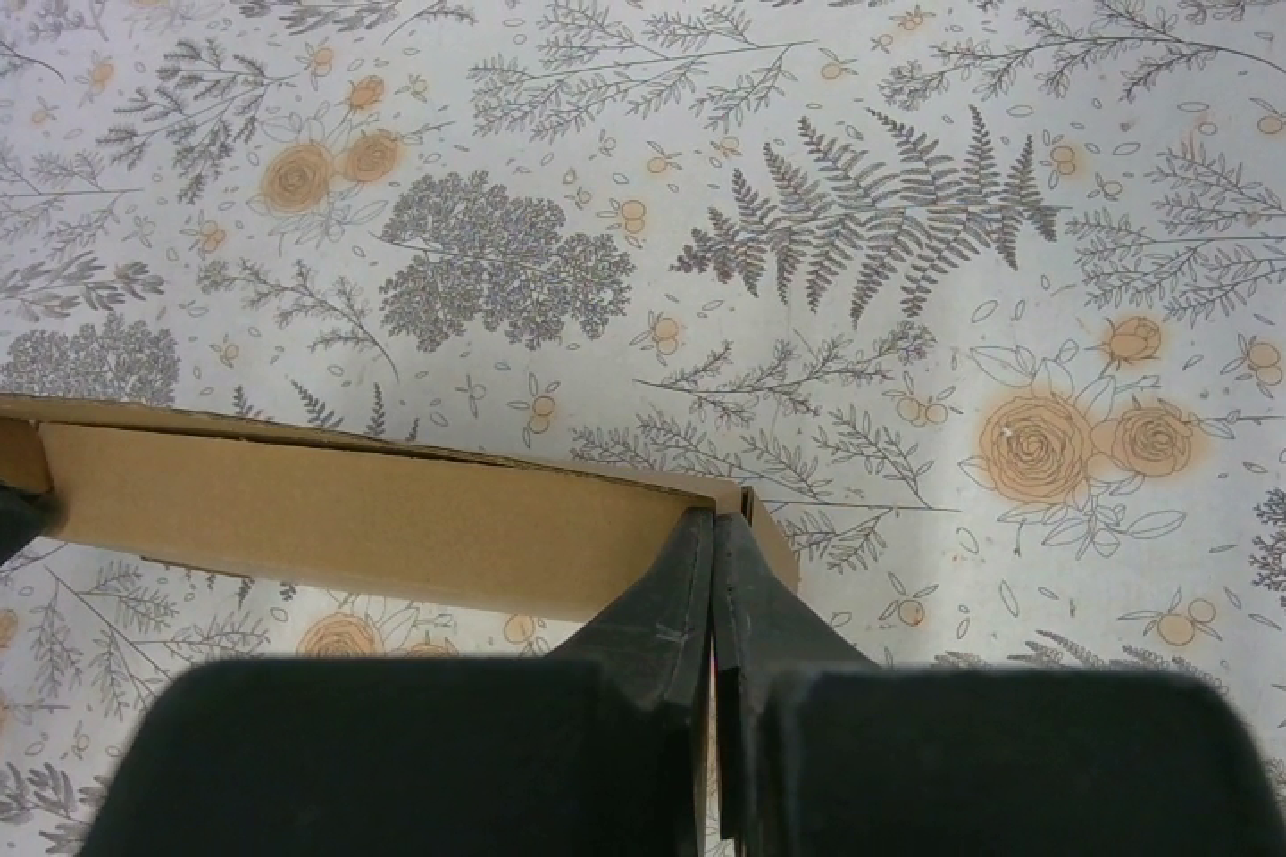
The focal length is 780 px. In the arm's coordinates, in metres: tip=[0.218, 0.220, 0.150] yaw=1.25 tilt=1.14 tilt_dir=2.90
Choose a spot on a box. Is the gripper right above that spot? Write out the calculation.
Box: pixel (208, 491)
Going straight down, the gripper lands at: (793, 586)
Offset right in the image: about -0.128 m
Offset up in the image: about 0.015 m
Image right, in the arm's axes = (cos(yaw), sin(yaw)) = (cos(1.25), sin(1.25)) = (0.315, 0.949)
Image up, in the arm's axes = (-sin(yaw), cos(yaw)) = (-0.949, 0.315)
Move = offset right * image right + offset up * image up = -0.128 * (0.315, 0.949) + 0.015 * (-0.949, 0.315) = (-0.055, -0.117) m
Goal = tip + move = (0.218, 0.220) + (-0.055, -0.117) = (0.163, 0.103) m
Length of the move = sqrt((-0.055)^2 + (-0.117)^2) = 0.129 m
Lined up (within 0.02 m)? 0.129 >= 0.02, so no
